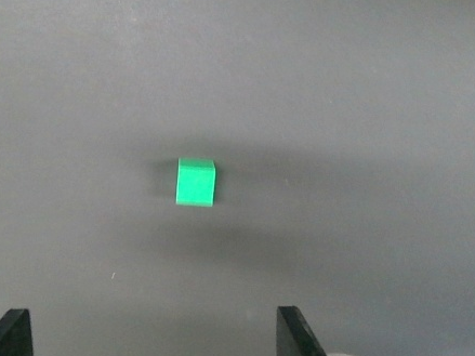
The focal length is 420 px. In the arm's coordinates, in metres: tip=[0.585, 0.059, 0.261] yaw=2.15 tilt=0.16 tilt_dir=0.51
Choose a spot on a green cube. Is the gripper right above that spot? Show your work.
Green cube: at (196, 172)
Going straight down, the gripper lands at: (174, 173)
Offset right in the picture ~ 0.022 m
Offset up in the picture ~ 0.006 m
Picture right, in the arm's axes = (cos(yaw), sin(yaw)) = (cos(2.15), sin(2.15)) = (-0.547, 0.837)
Picture up, in the arm's axes = (-sin(yaw), cos(yaw)) = (-0.837, -0.547)
Move = offset right * picture right + offset up * picture up = 0.022 * (-0.547, 0.837) + 0.006 * (-0.837, -0.547) = (-0.017, 0.015) m
Goal = tip + move = (0.585, 0.059) + (-0.017, 0.015) = (0.568, 0.074) m
Distance to move = sqrt((-0.017)**2 + 0.015**2) = 0.023 m
Lined up (within 0.02 m)? 0.023 >= 0.02, so no
